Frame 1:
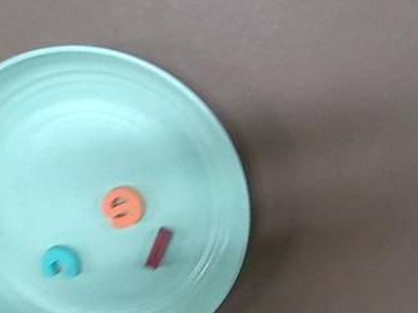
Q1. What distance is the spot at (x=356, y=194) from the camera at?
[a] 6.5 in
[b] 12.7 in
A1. [b]

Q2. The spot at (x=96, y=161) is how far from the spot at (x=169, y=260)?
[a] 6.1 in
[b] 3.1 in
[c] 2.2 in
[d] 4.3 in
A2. [b]

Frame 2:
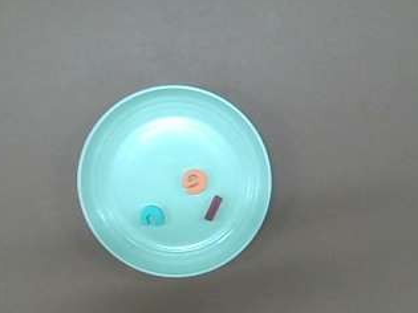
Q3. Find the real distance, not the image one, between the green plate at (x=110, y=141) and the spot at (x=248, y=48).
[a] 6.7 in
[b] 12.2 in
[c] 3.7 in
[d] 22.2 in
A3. [a]

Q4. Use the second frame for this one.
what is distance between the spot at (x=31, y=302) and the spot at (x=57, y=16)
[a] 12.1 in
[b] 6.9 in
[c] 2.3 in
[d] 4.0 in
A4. [a]

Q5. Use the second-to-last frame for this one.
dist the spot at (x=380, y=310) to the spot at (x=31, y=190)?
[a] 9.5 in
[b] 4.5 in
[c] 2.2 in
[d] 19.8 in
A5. [a]

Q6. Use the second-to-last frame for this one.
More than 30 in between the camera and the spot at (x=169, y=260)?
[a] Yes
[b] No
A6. [b]

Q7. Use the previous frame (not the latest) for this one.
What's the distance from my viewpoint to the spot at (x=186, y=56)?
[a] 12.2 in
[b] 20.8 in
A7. [a]

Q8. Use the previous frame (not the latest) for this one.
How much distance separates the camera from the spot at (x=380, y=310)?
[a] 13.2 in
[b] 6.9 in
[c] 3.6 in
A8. [a]

